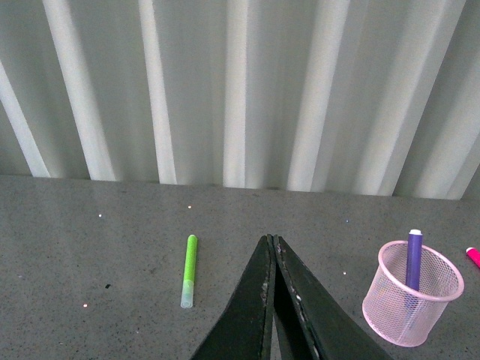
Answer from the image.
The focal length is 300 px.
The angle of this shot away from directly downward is 61 degrees.
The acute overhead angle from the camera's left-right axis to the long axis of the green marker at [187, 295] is 86 degrees.
